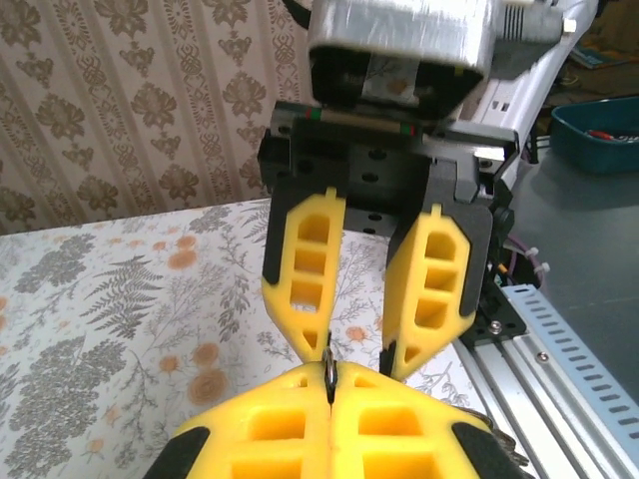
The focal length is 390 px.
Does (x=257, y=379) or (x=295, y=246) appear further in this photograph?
(x=257, y=379)

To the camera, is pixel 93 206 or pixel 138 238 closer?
pixel 138 238

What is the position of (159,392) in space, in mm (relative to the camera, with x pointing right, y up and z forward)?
(-163, -152, 383)

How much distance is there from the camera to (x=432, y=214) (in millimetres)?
136

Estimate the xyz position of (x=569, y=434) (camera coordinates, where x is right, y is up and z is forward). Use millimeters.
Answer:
(210, -166, 328)

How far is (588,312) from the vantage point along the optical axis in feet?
1.396

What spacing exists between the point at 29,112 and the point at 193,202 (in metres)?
0.272

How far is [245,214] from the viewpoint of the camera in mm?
629

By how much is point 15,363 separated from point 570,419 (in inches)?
22.11

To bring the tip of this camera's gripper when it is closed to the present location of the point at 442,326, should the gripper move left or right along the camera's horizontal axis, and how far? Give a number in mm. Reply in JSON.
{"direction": "right", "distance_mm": 39}

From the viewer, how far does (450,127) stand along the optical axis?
0.148m

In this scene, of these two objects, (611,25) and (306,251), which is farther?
(611,25)

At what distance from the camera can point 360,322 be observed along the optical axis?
0.438 metres

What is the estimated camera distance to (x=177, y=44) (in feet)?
1.815

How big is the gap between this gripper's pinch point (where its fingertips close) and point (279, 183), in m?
0.070

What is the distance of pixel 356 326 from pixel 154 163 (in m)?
0.452

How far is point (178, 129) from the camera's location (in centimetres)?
62.6

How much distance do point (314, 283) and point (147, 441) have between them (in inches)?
12.27

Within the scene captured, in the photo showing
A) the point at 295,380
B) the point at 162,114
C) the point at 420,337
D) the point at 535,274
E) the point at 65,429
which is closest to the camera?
the point at 295,380

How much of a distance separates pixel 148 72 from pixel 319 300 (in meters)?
0.573

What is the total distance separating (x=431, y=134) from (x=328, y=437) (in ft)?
0.395

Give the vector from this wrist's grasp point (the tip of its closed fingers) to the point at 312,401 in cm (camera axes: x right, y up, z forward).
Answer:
(-0.4, 0.4, -2.2)

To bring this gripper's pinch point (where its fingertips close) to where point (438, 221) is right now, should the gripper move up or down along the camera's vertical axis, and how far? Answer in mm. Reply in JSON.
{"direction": "up", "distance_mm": 41}

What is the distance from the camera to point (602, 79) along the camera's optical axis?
112.7 centimetres

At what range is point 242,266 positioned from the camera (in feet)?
1.731

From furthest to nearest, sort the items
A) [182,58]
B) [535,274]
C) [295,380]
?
[182,58]
[535,274]
[295,380]

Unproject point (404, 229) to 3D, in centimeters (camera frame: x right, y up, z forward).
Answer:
(3.3, 0.4, 15.7)
